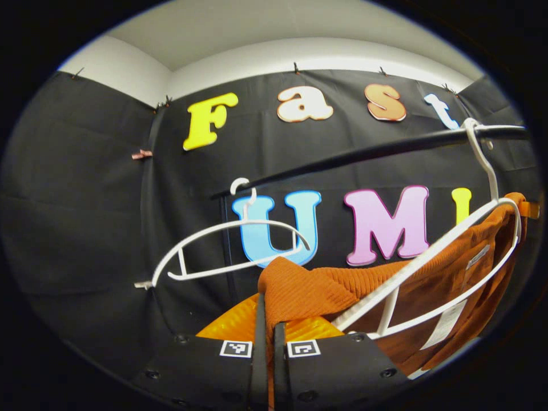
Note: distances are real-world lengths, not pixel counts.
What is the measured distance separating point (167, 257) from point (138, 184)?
0.74 metres

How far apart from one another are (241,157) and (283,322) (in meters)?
0.68

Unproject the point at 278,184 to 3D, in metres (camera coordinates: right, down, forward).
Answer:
(0.017, -0.083, 0.638)

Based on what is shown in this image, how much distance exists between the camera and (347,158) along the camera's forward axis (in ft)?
0.62

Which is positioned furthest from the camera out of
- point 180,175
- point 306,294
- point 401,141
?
point 180,175

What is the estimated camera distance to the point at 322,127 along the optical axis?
63.5cm

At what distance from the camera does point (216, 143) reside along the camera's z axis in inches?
28.58

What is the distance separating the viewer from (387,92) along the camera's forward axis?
1.912 feet

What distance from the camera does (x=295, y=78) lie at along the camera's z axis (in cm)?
70.5

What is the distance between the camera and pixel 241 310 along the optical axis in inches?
4.04

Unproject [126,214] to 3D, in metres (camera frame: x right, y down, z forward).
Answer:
(-0.658, 0.045, 0.620)

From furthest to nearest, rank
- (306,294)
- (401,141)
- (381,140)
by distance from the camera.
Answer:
1. (381,140)
2. (401,141)
3. (306,294)

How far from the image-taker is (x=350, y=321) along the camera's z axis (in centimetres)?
8.8

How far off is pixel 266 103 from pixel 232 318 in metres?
0.86

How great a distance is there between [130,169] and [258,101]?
729 millimetres

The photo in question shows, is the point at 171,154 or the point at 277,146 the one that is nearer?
the point at 277,146

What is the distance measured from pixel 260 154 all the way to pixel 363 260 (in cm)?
57.3

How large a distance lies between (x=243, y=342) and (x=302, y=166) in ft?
0.74

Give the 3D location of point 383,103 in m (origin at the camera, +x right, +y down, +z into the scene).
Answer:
(0.493, -0.518, 0.585)

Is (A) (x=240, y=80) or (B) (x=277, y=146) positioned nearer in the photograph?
(B) (x=277, y=146)

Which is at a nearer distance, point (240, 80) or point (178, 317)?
point (178, 317)

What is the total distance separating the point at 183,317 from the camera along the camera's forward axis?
65.8 cm

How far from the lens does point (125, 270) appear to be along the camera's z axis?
532 mm
